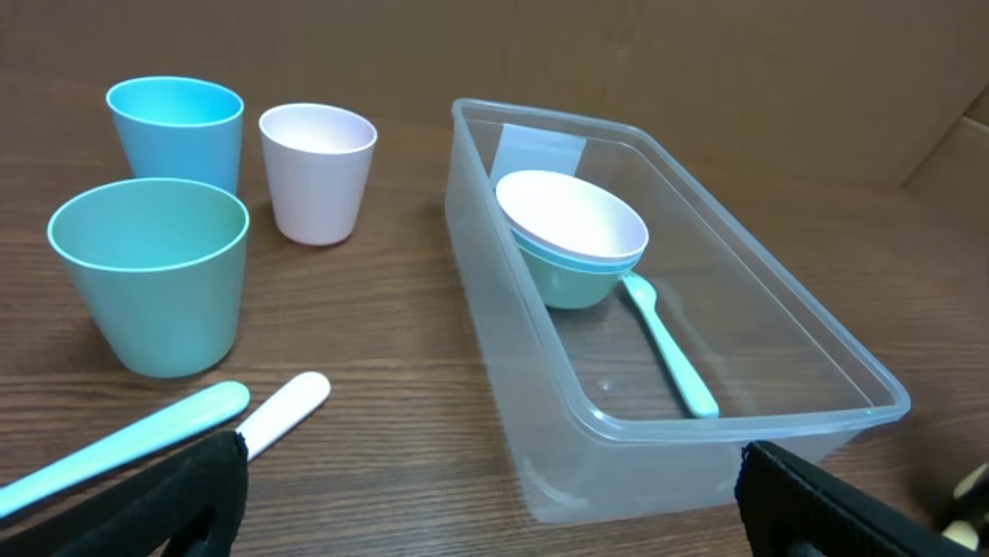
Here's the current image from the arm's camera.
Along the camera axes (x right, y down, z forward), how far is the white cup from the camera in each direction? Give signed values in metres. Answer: (-0.133, -0.105, 0.371)
